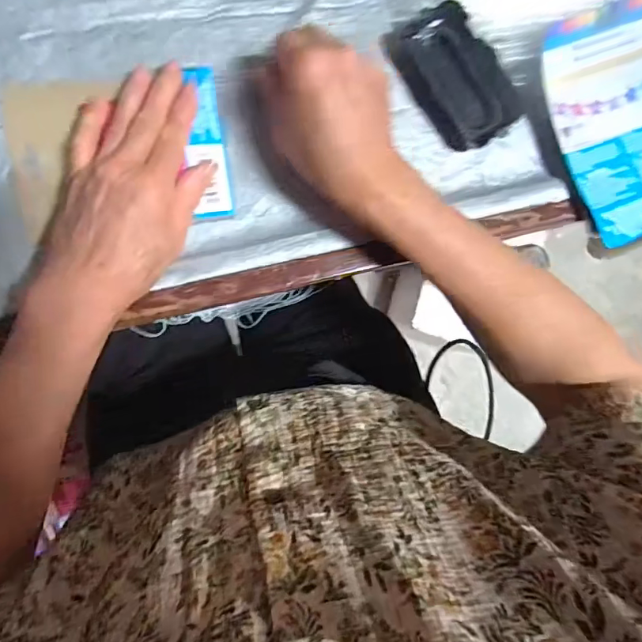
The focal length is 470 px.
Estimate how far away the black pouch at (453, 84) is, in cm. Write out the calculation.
Opposite edges: (415, 15), (496, 137)
Actual size ≈ 11.7 cm
Size in pixels = √((496 - 415)² + (137 - 15)²) = 146 px
Distance = focal length × actual size / size in pixels = 470 × 11.7 / 146 = 37.7 cm
